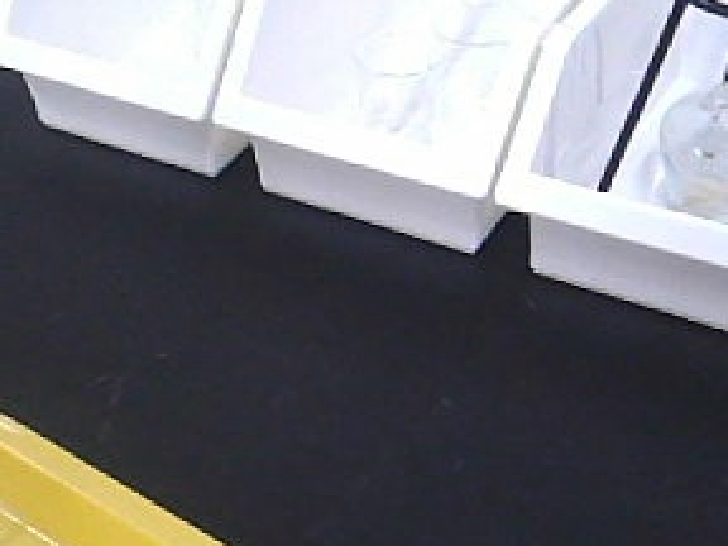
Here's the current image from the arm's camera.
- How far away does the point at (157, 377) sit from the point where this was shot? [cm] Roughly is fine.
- 58cm
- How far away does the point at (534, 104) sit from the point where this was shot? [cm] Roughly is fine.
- 59cm
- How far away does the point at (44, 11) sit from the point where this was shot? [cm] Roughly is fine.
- 73cm
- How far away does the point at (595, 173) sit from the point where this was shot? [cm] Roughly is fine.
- 64cm
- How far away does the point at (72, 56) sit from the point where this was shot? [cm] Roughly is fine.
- 69cm
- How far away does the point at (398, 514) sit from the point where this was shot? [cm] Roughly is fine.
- 51cm
